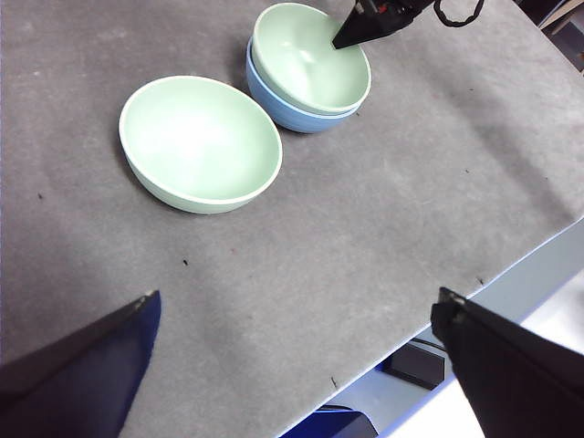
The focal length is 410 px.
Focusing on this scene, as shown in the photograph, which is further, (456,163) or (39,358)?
(456,163)

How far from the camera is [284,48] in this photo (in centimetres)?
48.8

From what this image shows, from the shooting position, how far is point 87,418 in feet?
0.308

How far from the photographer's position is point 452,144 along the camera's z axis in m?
0.579

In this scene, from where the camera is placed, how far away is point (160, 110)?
1.235 feet

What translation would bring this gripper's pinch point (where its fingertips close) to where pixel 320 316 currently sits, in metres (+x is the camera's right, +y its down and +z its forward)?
(0.020, 0.060, 0.239)

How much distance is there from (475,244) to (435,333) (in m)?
0.396

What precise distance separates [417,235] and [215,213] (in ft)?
0.744

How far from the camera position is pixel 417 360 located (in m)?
1.299

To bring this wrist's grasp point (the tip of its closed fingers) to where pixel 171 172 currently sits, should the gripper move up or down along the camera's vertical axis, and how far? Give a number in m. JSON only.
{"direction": "up", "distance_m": 0.070}

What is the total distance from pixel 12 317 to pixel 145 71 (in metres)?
0.274

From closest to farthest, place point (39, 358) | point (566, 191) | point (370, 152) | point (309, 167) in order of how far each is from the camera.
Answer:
point (39, 358) → point (309, 167) → point (370, 152) → point (566, 191)

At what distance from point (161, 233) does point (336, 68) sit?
28.8cm

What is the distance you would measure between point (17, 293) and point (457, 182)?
0.485 meters

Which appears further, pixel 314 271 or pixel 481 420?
pixel 314 271

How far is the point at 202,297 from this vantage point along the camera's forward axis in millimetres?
342

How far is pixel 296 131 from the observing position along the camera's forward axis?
48.0cm

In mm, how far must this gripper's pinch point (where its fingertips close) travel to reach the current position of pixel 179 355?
215

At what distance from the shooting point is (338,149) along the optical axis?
491 millimetres

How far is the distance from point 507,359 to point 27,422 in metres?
0.100

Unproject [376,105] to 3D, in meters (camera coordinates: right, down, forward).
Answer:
(0.105, -0.154, 0.560)

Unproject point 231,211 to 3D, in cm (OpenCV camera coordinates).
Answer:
(-6.4, -0.8, 39.5)

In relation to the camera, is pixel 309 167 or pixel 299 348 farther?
pixel 309 167

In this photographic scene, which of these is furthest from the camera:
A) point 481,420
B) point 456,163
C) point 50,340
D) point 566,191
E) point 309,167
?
point 566,191

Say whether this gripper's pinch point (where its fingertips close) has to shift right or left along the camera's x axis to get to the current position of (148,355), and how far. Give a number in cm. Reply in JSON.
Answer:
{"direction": "left", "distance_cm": 4.4}

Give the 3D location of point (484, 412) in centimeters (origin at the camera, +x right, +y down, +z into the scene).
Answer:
(4.7, 5.0, 10.7)

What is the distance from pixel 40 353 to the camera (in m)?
0.091
